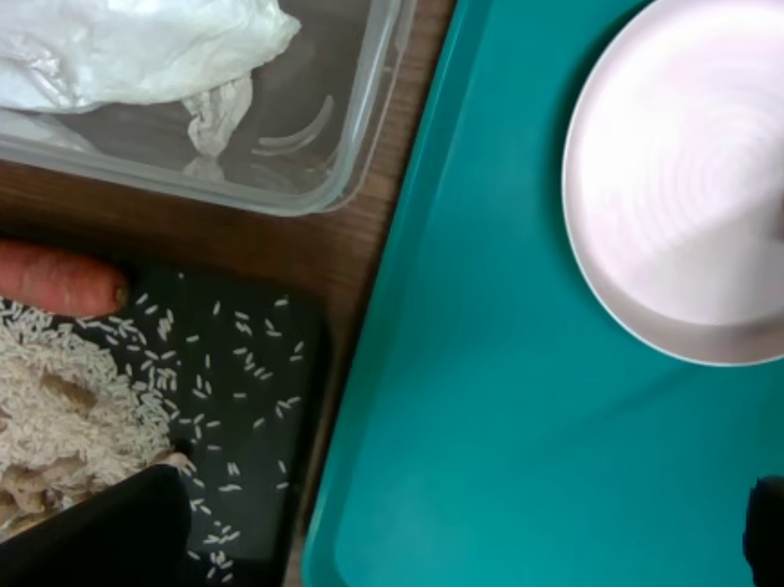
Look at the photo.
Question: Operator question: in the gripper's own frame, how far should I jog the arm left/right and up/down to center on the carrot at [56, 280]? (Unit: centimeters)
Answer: left 17.3 centimeters, then down 3.2 centimeters

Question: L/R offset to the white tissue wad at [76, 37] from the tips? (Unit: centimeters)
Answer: left 14.7 centimeters

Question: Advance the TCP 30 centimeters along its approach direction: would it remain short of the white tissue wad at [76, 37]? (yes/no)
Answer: no

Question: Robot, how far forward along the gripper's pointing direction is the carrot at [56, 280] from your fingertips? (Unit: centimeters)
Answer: 15.0 centimeters

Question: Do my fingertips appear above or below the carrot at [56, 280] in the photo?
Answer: below

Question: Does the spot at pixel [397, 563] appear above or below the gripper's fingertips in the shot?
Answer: below

